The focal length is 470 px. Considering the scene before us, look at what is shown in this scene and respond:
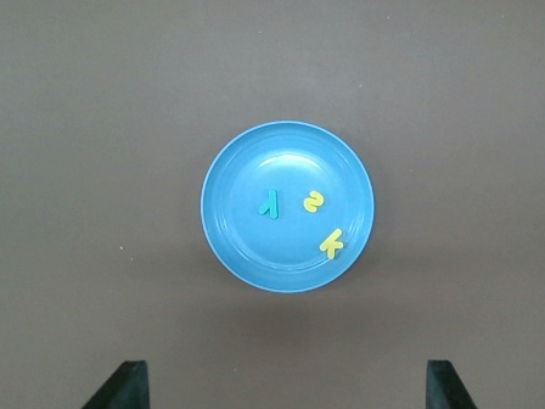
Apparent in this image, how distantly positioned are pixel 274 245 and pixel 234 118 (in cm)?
15.7

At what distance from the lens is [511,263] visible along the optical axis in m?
0.55

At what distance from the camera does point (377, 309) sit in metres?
0.57

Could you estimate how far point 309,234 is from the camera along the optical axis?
1.840ft

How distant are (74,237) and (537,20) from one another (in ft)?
2.00

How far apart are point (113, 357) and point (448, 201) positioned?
45.1cm

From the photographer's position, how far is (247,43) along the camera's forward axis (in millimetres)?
551

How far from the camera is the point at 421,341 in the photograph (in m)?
0.57

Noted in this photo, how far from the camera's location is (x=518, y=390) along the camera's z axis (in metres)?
0.57

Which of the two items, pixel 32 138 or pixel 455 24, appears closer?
pixel 455 24

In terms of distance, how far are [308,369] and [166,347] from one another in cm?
17.7

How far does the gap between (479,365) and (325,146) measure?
33.4 cm

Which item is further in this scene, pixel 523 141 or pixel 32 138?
pixel 32 138

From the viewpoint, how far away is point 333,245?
0.56 m

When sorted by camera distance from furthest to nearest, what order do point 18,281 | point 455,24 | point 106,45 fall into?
point 18,281 > point 106,45 > point 455,24

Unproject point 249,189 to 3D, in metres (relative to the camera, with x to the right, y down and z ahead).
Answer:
(-0.025, -0.018, 0.560)

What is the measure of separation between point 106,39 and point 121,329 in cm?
34.6

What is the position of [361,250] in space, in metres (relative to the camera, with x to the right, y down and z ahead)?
(0.105, 0.053, 0.543)

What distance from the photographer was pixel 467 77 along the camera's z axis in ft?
1.75

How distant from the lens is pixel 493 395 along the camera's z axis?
0.57 metres

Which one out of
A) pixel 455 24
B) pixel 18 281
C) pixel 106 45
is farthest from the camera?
pixel 18 281

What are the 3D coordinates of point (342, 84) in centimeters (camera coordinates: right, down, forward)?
(8.3, -14.1, 54.7)

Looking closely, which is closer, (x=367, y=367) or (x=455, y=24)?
(x=455, y=24)
